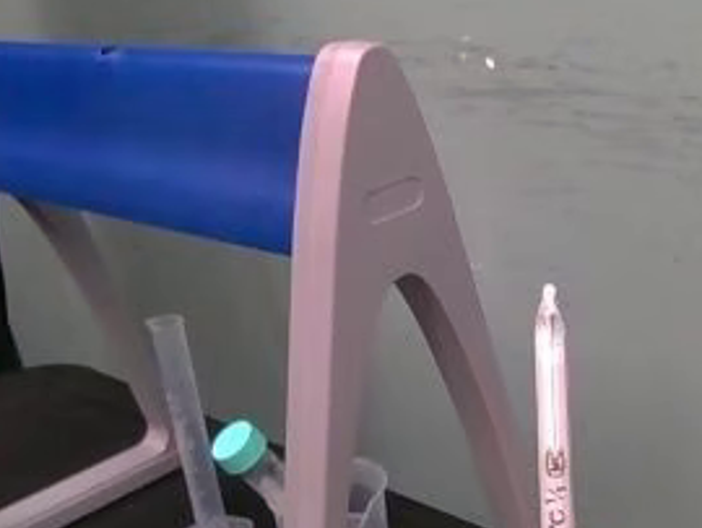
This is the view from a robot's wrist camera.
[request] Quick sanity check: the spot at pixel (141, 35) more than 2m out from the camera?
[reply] no
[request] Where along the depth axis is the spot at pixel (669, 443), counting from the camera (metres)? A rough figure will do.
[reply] about 0.76m
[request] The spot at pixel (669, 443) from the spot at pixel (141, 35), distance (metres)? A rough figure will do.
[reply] about 0.70m
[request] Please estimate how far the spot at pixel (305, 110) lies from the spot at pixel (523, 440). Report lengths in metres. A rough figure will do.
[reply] about 0.58m
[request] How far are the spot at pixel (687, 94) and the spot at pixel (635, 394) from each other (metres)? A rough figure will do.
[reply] about 0.24m
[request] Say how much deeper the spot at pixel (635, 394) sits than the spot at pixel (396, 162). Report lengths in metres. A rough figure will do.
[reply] about 0.41m
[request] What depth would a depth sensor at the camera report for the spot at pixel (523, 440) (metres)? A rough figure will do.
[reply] about 0.86m
